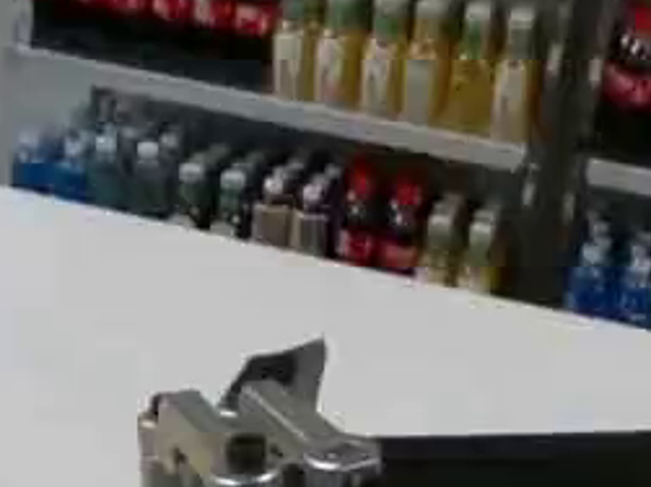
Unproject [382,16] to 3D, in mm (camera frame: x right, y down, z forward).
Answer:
(91, -358, 1345)

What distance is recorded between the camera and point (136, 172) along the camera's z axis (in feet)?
4.945

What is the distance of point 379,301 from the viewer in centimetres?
59.3

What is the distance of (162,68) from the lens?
1432 millimetres

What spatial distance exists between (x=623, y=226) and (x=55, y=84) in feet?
3.851

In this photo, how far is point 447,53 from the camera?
134.3 centimetres

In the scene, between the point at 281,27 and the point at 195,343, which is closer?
the point at 195,343

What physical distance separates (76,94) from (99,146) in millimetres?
374

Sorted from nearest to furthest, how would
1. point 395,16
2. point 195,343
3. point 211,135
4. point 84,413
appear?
point 84,413
point 195,343
point 395,16
point 211,135

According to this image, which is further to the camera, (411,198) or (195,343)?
(411,198)

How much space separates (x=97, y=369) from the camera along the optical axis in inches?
19.10

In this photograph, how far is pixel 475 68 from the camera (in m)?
1.323

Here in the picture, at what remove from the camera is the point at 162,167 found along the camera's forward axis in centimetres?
151.2

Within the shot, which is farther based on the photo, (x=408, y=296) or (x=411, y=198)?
(x=411, y=198)

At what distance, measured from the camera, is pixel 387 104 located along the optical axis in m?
1.374

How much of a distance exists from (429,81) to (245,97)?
0.963ft

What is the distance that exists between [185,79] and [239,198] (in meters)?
0.215

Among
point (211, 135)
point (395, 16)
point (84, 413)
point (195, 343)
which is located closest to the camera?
point (84, 413)

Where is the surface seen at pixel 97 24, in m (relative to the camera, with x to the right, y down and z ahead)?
(-0.375, -0.368, 1.500)

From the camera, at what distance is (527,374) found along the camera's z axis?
51.9 cm

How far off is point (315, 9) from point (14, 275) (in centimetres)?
92.1

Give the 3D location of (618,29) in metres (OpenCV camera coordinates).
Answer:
(0.443, -0.324, 1.236)

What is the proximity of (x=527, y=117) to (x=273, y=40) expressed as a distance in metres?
0.433
